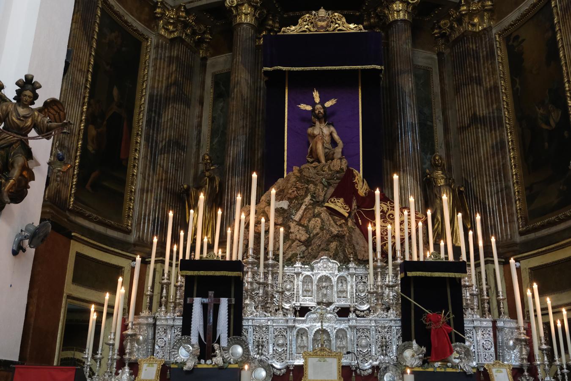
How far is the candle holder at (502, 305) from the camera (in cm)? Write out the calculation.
Edge pixels: (499, 289), (503, 318)
True size ≈ 29.5 cm
Apparent size = sqrt((503 - 499)^2 + (318 - 289)^2) = 29 px
Focal length ≈ 590 px
Depth = focal length * true size / apparent size = 590 * 29.5 / 29 = 600.2 cm
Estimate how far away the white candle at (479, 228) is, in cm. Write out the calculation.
Edge pixels: (478, 213), (480, 241)
True size ≈ 29.9 cm
Apparent size = sqrt((480 - 478)^2 + (241 - 213)^2) = 28 px
Depth = focal length * true size / apparent size = 590 * 29.9 / 28 = 630.0 cm
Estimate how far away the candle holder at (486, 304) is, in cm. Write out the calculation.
Edge pixels: (483, 285), (487, 318)
True size ≈ 33.3 cm
Apparent size = sqrt((487 - 483)^2 + (318 - 285)^2) = 33 px
Depth = focal length * true size / apparent size = 590 * 33.3 / 33 = 595.4 cm
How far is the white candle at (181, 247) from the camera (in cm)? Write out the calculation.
Edge pixels: (181, 230), (180, 259)
True size ≈ 32.5 cm
Apparent size = sqrt((181 - 180)^2 + (259 - 230)^2) = 29 px
Depth = focal length * true size / apparent size = 590 * 32.5 / 29 = 661.2 cm
